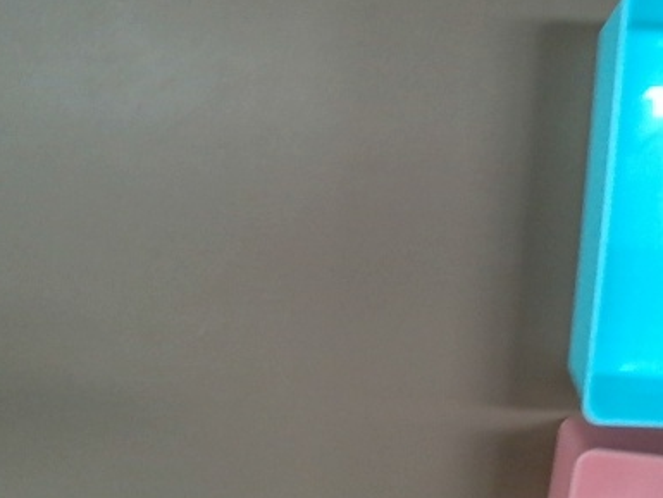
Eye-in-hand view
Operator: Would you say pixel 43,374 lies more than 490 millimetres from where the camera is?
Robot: Yes.
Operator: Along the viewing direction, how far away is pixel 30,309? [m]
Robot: About 0.624 metres.
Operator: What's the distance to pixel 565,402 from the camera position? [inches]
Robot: 22.4 inches or so.
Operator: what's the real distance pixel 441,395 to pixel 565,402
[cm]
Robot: About 11.2 centimetres apart.
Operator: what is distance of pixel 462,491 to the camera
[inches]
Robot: Maybe 23.4 inches.
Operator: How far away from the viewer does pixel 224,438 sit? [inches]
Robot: Approximately 24.3 inches.
